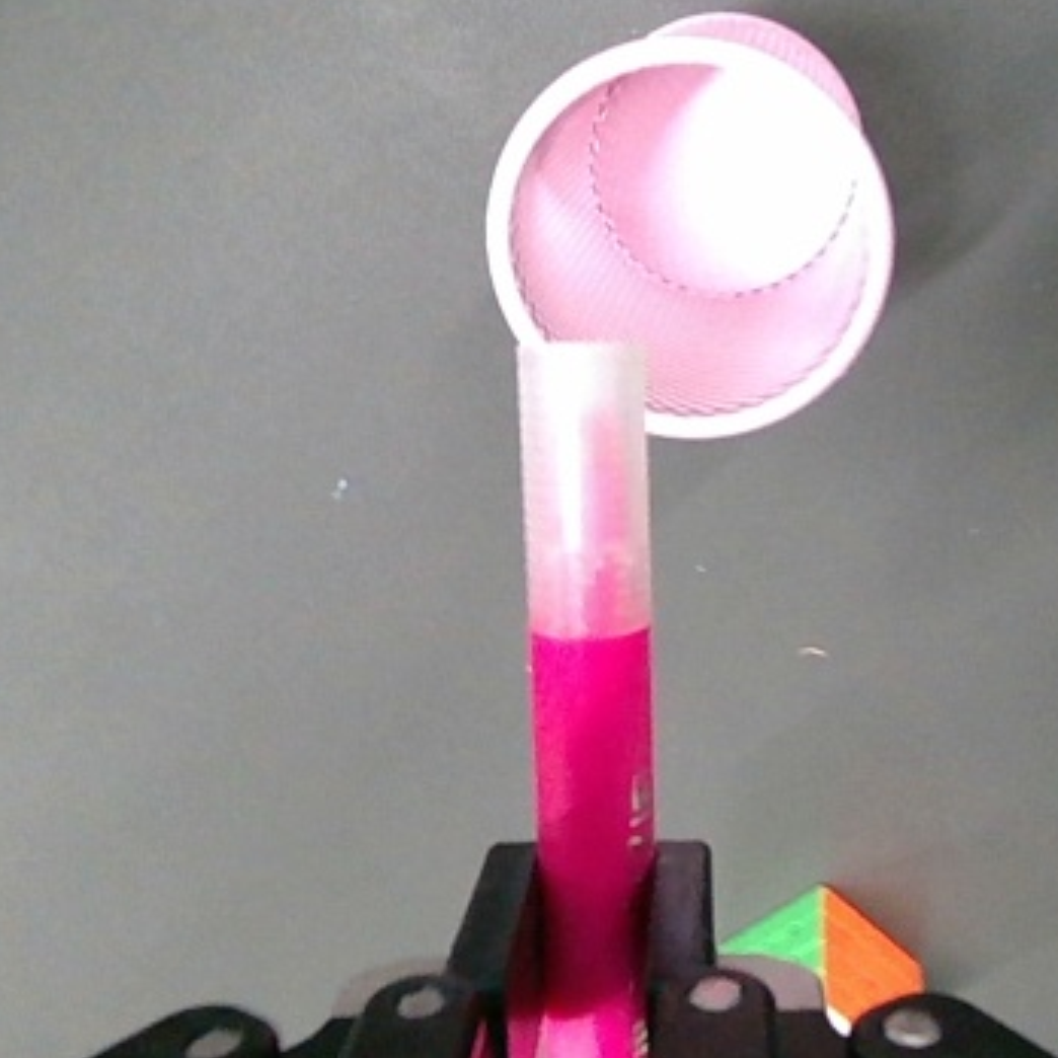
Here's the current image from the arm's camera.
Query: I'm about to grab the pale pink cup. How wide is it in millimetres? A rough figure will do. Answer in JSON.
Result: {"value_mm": 88}
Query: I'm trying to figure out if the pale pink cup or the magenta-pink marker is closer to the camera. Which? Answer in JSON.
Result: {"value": "magenta-pink marker"}
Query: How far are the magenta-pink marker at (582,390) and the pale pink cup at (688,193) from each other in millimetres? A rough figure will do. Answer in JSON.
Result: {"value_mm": 228}
